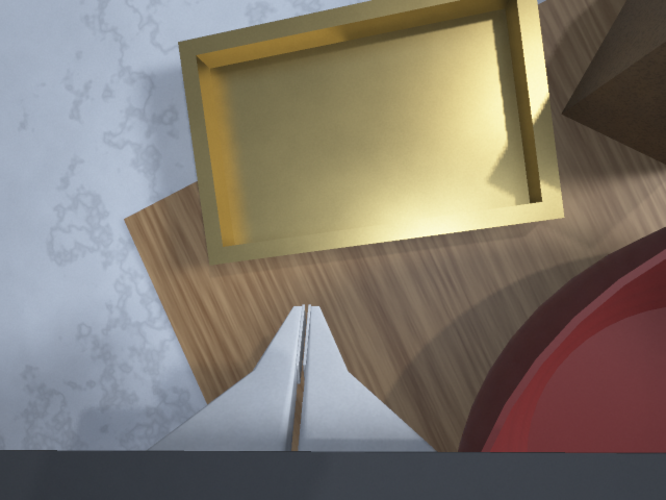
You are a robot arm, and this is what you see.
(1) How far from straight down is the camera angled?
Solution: 8°
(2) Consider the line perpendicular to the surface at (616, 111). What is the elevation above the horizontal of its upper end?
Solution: 0°
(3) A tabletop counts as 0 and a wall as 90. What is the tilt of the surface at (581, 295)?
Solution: 88°
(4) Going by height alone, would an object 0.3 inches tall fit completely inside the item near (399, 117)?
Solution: yep
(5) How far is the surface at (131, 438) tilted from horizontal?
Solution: 0°
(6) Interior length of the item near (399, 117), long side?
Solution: 5.2 inches
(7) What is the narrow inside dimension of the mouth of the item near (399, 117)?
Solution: 3.3 inches
